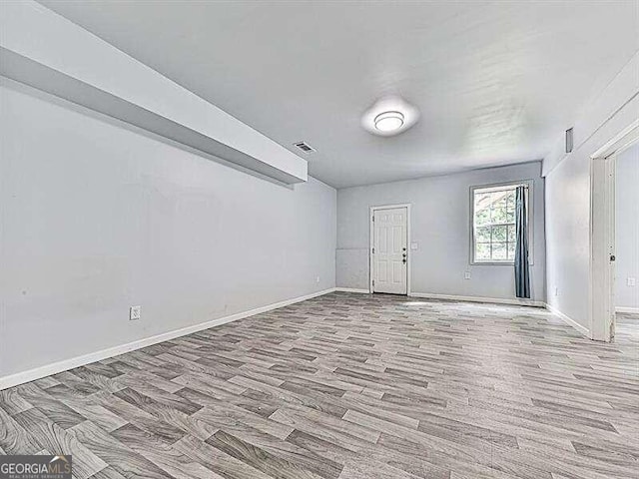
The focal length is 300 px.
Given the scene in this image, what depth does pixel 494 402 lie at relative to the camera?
1957 mm

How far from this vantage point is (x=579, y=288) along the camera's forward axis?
3.71 m

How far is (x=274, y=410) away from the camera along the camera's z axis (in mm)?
1859

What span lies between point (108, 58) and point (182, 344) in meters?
2.69

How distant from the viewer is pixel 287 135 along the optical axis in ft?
13.6

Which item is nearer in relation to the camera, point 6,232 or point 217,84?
point 6,232

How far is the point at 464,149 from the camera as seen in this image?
4.66 metres

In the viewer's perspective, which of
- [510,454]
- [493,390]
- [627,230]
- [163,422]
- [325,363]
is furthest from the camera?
[627,230]

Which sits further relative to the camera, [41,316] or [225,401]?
[41,316]

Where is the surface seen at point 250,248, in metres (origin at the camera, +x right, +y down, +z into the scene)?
(-1.08, 0.15, 4.60)

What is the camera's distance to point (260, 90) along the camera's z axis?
3014mm

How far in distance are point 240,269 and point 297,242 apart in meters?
1.69

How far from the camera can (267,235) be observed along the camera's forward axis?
4980 millimetres

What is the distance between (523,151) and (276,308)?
4.81 meters

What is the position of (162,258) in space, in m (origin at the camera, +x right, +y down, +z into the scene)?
(-1.74, 0.21, 3.27)

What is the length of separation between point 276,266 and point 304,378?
3006mm

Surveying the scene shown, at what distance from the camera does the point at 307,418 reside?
1.77m

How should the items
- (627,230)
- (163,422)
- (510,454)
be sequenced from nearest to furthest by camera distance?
1. (510,454)
2. (163,422)
3. (627,230)

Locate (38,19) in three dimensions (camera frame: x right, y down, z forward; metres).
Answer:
(-1.90, -1.49, 2.00)

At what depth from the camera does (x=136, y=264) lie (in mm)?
3010

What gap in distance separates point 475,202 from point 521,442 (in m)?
5.23

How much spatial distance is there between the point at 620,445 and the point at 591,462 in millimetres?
288

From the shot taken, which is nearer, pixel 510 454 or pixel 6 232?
pixel 510 454
